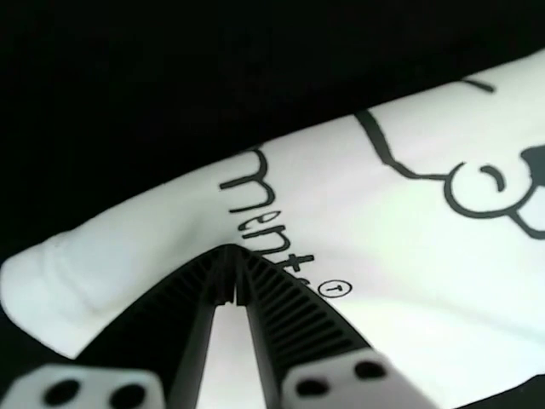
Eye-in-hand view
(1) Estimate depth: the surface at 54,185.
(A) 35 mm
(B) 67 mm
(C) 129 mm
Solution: C
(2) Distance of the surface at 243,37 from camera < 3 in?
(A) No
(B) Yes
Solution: A
